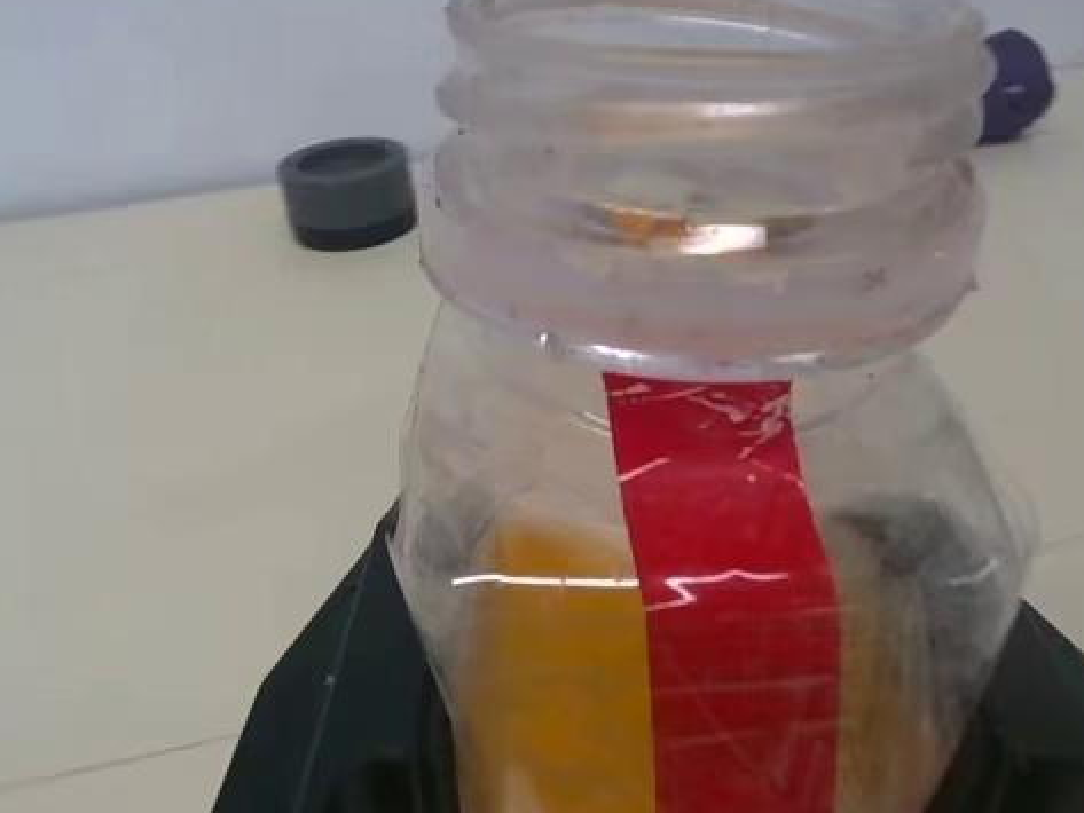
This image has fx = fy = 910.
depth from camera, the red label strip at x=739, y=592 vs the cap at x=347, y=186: closer
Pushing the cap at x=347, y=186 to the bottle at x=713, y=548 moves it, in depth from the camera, closer
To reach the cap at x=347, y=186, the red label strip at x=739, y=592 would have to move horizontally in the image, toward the left.
